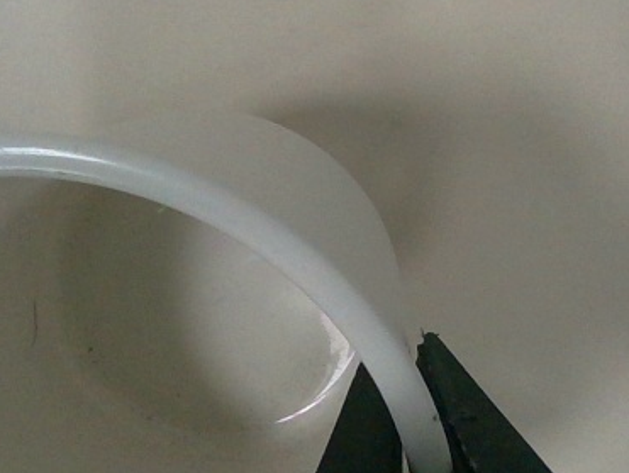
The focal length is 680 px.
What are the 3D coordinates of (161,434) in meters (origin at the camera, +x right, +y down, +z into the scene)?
(-0.037, 0.048, 0.168)

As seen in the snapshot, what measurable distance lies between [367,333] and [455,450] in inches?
0.68

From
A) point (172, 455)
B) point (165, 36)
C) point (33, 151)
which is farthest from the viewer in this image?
point (165, 36)

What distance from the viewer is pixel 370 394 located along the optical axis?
0.274 feet

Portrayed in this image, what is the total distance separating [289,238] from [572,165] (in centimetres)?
14.9

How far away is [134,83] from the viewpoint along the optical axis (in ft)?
0.624

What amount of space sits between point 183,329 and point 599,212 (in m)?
0.124

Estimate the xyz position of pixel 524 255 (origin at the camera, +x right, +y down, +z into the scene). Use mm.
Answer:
(62, 5, 200)

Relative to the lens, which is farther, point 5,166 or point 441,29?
point 441,29

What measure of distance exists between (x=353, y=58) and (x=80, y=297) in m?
0.098

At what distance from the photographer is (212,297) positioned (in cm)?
17.4

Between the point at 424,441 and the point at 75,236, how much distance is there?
0.384 ft

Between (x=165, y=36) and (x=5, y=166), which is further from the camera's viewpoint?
(x=165, y=36)

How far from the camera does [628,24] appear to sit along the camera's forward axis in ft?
0.631

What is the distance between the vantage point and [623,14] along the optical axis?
192 millimetres

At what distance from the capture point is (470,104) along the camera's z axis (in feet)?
0.636

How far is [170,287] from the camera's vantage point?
17.3 centimetres

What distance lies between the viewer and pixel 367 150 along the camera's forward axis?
0.638 ft

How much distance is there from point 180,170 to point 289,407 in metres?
0.118

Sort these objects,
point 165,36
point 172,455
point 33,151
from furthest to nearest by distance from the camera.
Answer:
point 165,36
point 172,455
point 33,151

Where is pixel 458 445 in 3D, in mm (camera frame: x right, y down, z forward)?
(16, 23, 77)

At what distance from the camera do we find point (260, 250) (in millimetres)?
72

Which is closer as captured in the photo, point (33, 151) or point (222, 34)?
point (33, 151)
